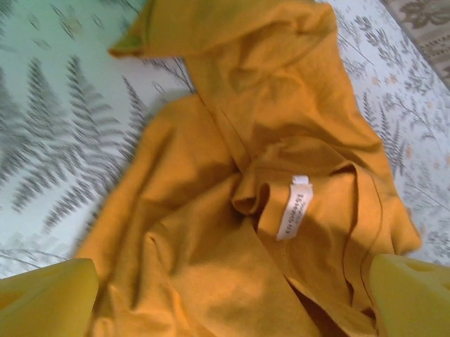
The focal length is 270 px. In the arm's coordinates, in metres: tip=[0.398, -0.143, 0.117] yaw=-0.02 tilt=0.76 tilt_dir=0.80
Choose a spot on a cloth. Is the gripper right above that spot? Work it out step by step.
Cloth: at (185, 249)
Where the gripper would land: (164, 239)
Gap right in the image: about 0.008 m
Gap up in the image: about -0.005 m
Image right, in the arm's axes = (cos(yaw), sin(yaw)) = (cos(-0.02), sin(-0.02)) = (1.000, -0.020)
Image up, in the arm's axes = (-sin(yaw), cos(yaw)) = (0.020, 1.000)
Move = gap right * image right + gap up * image up = 0.008 * (1.000, -0.020) + (-0.005) * (0.020, 1.000) = (0.008, -0.005) m
Goal = tip + move = (0.398, -0.143) + (0.008, -0.005) = (0.406, -0.148) m
Distance to move = sqrt(0.008^2 + (-0.005)^2) = 0.009 m
Lined up (within 0.02 m)? 0.009 < 0.02, so yes
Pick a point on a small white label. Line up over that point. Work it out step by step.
Small white label: at (302, 193)
Where the gripper would land: (164, 239)
Gap right in the image: about 0.073 m
Gap up in the image: about 0.024 m
Image right, in the arm's axes = (cos(yaw), sin(yaw)) = (cos(-0.02), sin(-0.02)) = (1.000, -0.020)
Image up, in the arm's axes = (-sin(yaw), cos(yaw)) = (0.020, 1.000)
Move = gap right * image right + gap up * image up = 0.073 * (1.000, -0.020) + 0.024 * (0.020, 1.000) = (0.073, 0.023) m
Goal = tip + move = (0.398, -0.143) + (0.073, 0.023) = (0.471, -0.120) m
Distance to move = sqrt(0.073^2 + 0.023^2) = 0.077 m
Lined up before moving (within 0.02 m)? 0.077 >= 0.02, so no
